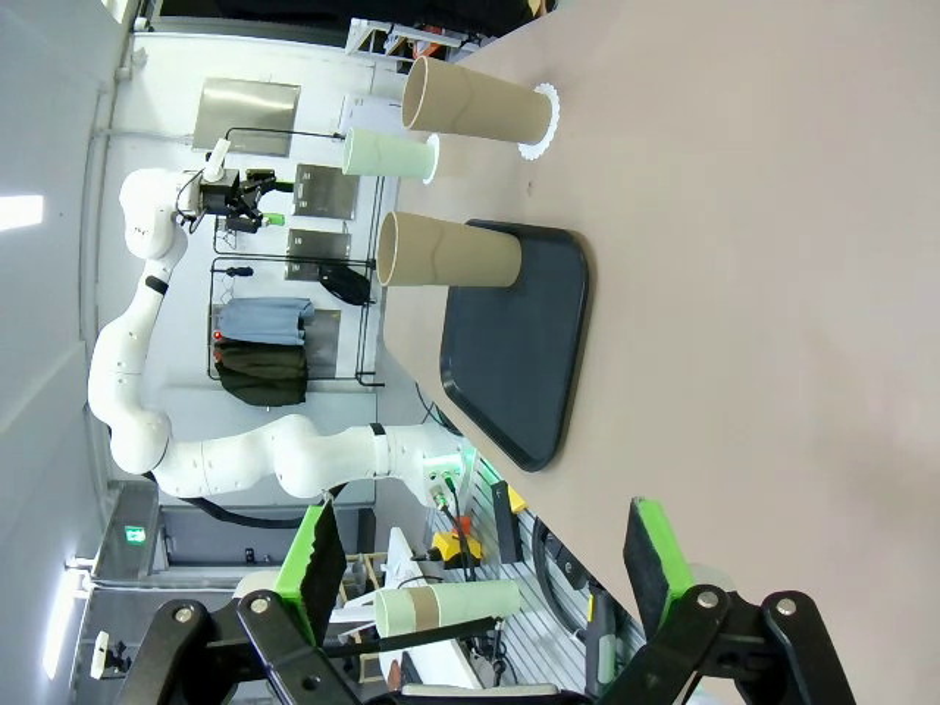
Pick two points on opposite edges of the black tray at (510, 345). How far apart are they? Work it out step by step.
Actual span: about 26.6 cm
Opposite edges: (497, 444), (527, 224)
Span in the image = sqrt((527 - 497)^2 + (444 - 224)^2) = 222 px
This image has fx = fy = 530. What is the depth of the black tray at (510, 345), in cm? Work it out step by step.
Depth = focal length * actual span / span in the image = 530 * 26.6 / 222 = 63.5 cm
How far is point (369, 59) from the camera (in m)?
3.83
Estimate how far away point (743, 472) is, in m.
0.33
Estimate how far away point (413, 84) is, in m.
0.55
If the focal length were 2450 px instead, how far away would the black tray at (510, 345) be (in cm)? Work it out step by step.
Depth = focal length * actual span / span in the image = 2450 * 26.6 / 222 = 293.6 cm
